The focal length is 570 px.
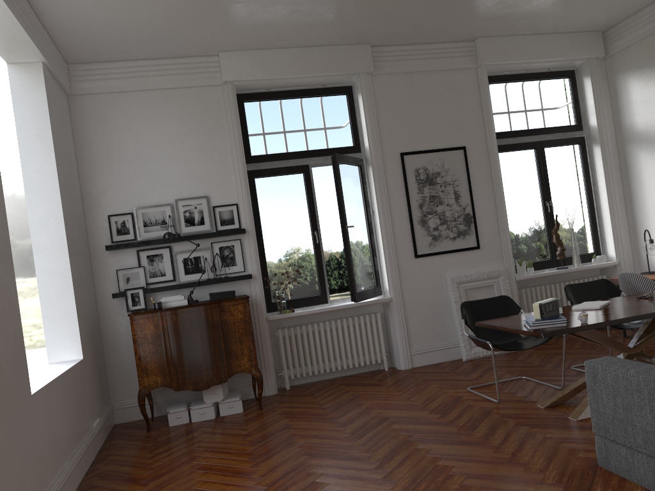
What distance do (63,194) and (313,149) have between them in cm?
300

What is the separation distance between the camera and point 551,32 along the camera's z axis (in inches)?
291

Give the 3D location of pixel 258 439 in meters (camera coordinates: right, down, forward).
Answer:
(-0.61, 1.59, 4.95)

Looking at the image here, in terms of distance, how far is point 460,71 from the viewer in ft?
23.9

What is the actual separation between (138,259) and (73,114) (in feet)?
5.71

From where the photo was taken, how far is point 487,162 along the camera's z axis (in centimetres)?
731

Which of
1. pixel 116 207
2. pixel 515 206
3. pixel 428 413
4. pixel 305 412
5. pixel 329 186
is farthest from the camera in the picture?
pixel 329 186

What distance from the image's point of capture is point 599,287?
5.95 m

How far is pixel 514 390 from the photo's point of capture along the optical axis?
5.35 m

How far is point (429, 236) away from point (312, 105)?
2205 mm

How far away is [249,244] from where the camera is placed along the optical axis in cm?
658

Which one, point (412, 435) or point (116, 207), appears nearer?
point (412, 435)

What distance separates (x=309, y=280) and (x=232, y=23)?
3.05 metres

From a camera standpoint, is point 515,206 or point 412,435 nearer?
point 412,435

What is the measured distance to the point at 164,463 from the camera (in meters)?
4.67

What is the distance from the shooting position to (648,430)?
3016mm

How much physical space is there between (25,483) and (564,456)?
3.32 m

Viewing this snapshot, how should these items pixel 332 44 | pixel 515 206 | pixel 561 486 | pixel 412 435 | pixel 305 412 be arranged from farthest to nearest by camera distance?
pixel 515 206
pixel 332 44
pixel 305 412
pixel 412 435
pixel 561 486

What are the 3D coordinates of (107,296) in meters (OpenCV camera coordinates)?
(-2.42, 0.43, 6.26)

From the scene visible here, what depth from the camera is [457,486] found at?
3451mm

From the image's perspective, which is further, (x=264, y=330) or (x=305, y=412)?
(x=264, y=330)

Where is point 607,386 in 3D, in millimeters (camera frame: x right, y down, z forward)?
(1624, 745, 3283)

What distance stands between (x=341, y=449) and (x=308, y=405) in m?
1.54
